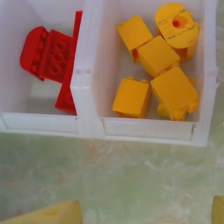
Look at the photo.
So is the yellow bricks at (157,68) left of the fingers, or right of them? Confirmed: right.
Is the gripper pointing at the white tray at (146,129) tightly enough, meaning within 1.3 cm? no
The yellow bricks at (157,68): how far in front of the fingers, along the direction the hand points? Roughly 179 mm.
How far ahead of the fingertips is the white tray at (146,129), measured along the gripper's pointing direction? About 134 mm, forward only.
